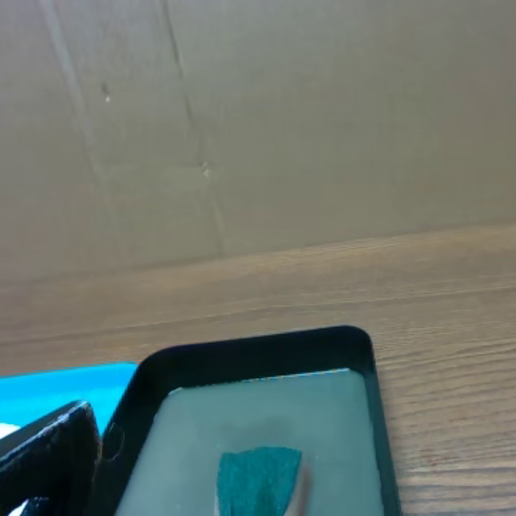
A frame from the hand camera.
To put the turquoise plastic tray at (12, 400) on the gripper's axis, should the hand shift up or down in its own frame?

Down.

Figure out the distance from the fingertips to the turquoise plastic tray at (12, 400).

About 43 centimeters.

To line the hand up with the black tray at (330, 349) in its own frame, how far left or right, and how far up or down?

Right 1 centimeter, then down 15 centimeters.

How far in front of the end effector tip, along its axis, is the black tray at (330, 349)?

Roughly 24 centimeters.

